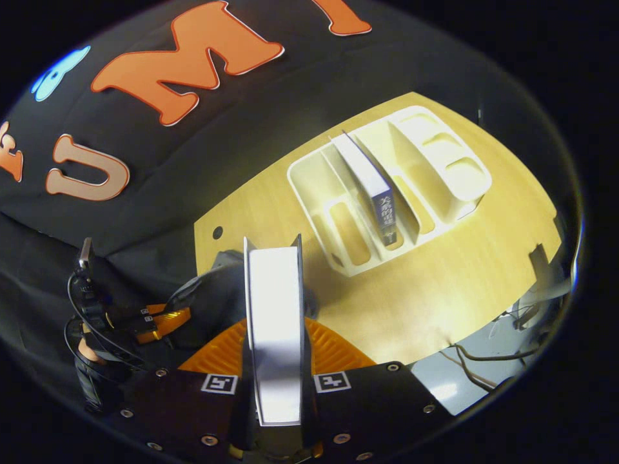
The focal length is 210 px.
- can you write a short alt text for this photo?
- a wrist camera view of a gripper holding a white-edged object over a wooden table with a cream organizer tray.
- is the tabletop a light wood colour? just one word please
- yes
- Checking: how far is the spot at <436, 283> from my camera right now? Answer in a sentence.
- It's about 35.8 centimetres away.
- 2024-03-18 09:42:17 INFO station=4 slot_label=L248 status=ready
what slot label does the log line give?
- the slot label is L248.
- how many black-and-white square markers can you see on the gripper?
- there are two square markers on the gripper.
